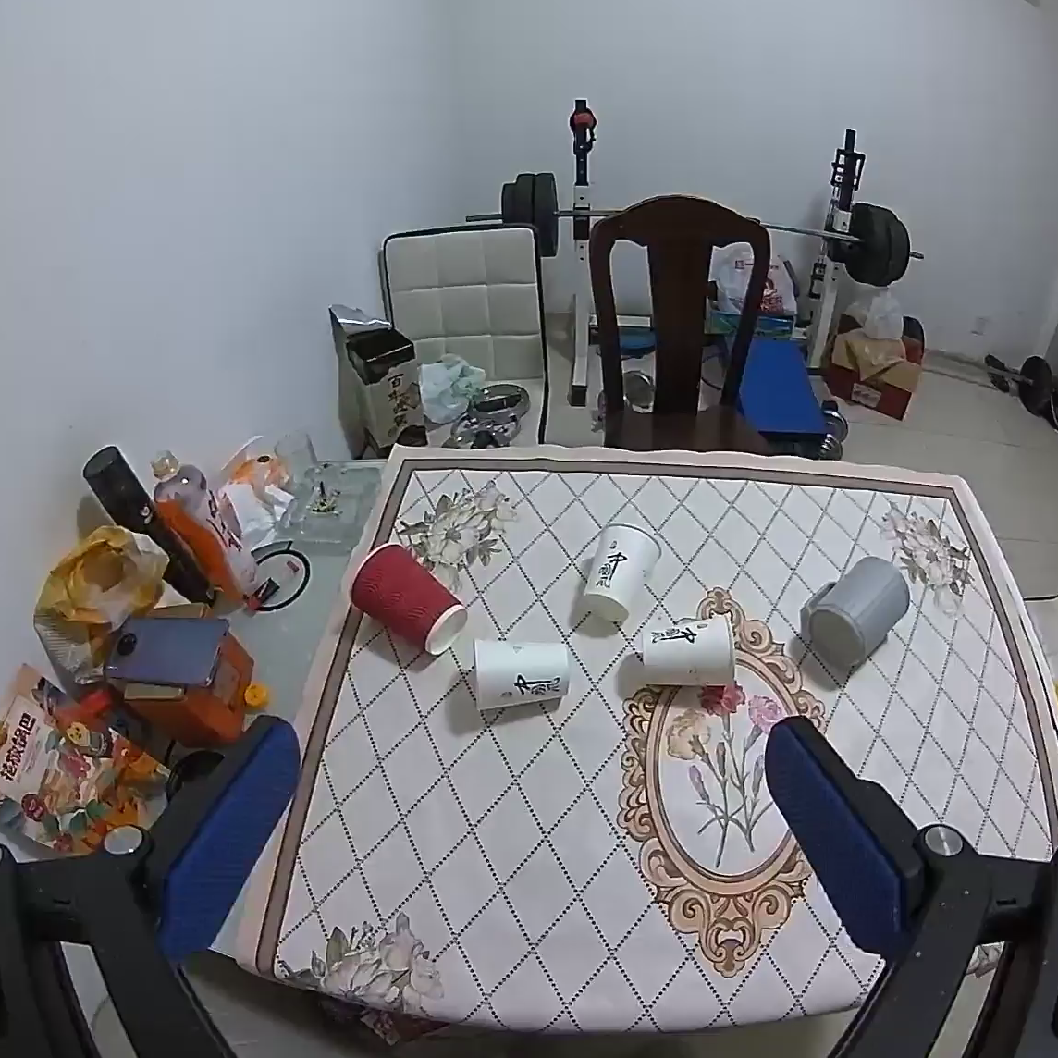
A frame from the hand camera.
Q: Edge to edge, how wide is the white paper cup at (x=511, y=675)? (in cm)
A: 5.8 centimetres
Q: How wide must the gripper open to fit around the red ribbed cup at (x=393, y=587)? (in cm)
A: 7.3 centimetres
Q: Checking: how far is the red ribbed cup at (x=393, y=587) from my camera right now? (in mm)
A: 580 millimetres
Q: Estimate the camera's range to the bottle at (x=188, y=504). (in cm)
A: 55.1 centimetres
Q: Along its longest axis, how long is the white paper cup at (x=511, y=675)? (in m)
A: 0.090 metres
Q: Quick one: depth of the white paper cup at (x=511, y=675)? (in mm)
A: 520 millimetres
